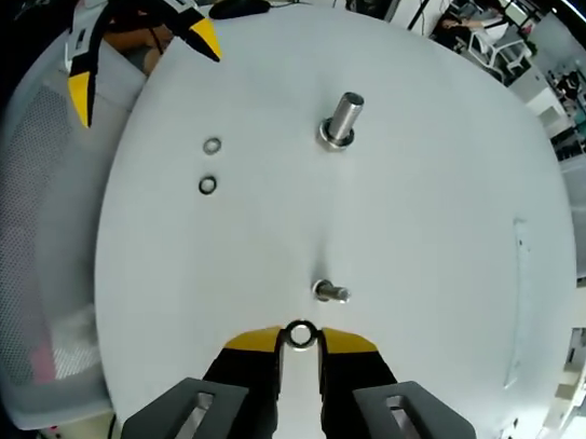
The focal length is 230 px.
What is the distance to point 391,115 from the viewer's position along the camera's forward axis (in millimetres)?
247

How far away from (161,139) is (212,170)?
0.078 metres

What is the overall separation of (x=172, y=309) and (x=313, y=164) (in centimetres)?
18.6

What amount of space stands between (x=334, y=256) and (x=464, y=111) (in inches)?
13.95

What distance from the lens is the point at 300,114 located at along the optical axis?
0.753 ft

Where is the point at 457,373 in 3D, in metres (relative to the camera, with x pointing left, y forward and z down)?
(-0.200, 0.175, 0.183)

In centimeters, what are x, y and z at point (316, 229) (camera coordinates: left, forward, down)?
(-2.1, 20.0, 0.8)

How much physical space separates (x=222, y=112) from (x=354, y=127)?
144mm

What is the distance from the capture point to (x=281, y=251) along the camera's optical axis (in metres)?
0.192

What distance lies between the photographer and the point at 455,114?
0.274 meters

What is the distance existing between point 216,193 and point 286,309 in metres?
0.118

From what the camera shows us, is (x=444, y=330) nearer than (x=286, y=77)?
Yes

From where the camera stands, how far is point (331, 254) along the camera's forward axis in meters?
0.196

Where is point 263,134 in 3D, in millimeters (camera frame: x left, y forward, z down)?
(29, 219, -86)

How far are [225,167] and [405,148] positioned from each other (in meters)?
0.200

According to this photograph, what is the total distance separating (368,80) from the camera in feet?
0.853

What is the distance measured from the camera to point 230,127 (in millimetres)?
217

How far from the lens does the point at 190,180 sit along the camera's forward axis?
19.9 cm

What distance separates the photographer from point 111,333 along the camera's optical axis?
0.153m

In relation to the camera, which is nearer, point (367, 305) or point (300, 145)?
point (367, 305)

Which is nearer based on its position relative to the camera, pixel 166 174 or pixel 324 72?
pixel 166 174
